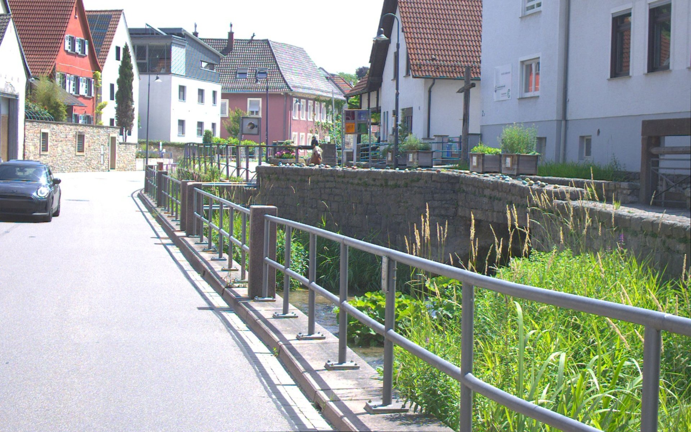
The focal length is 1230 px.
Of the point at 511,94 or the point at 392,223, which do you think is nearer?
the point at 392,223

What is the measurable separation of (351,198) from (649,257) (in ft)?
32.5

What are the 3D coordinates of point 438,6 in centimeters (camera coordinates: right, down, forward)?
(418, -899, 5437)

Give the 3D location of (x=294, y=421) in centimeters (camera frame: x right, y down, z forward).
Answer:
(-31, 132, 780)

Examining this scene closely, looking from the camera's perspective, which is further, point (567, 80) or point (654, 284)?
point (567, 80)

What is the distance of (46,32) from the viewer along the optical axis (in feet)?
256

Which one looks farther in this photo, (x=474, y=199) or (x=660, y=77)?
(x=660, y=77)

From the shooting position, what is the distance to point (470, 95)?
52.2 metres

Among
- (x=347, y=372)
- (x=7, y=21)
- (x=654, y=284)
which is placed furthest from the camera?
(x=7, y=21)

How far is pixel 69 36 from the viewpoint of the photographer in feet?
254

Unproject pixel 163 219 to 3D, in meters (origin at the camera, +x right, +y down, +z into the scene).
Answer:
(-4.86, 0.20, 33.37)

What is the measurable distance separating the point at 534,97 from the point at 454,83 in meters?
11.6

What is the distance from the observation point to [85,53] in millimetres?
79624

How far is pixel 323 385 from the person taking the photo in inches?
349

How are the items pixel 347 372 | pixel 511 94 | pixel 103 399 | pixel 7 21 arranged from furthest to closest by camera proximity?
pixel 7 21
pixel 511 94
pixel 347 372
pixel 103 399

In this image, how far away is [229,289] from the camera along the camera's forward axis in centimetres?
1682

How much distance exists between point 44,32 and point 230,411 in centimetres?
7328

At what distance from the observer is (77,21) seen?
78166 mm

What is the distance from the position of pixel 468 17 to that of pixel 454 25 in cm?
92

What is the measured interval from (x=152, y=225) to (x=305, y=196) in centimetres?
647

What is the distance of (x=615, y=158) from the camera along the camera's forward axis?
34.6m

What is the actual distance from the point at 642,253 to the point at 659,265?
543 millimetres

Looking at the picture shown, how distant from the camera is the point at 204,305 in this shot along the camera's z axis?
1487 cm
